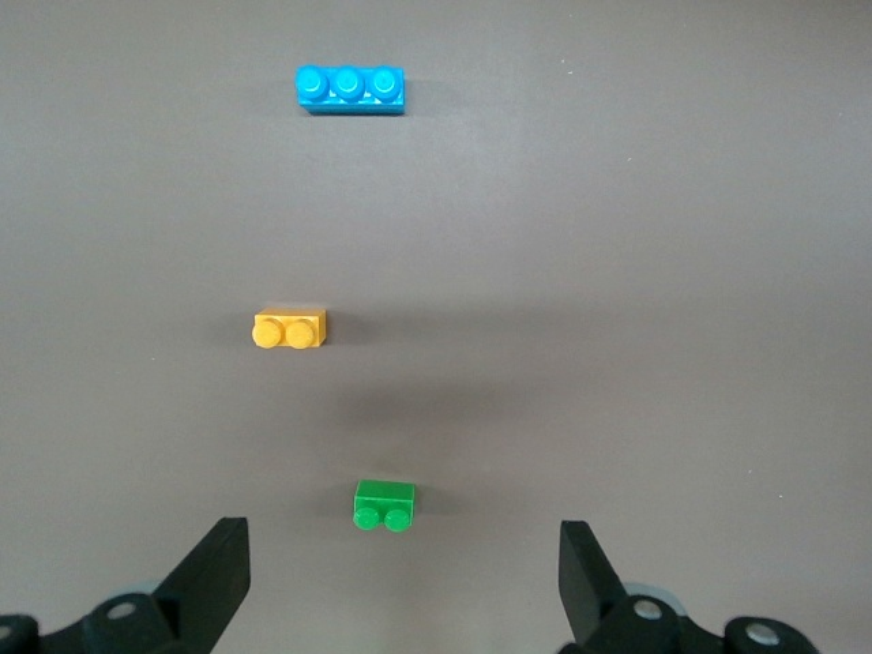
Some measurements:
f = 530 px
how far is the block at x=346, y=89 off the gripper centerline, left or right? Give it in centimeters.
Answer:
7.2 cm to the left
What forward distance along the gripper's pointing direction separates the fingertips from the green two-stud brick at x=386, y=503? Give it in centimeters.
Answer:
About 38.6 cm
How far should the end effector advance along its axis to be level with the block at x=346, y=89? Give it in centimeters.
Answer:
About 32.0 cm
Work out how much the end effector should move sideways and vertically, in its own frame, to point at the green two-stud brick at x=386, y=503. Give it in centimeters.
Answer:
4.8 cm to the left, 15.4 cm down
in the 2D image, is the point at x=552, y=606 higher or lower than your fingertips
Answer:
Lower
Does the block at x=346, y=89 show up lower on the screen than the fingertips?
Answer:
No
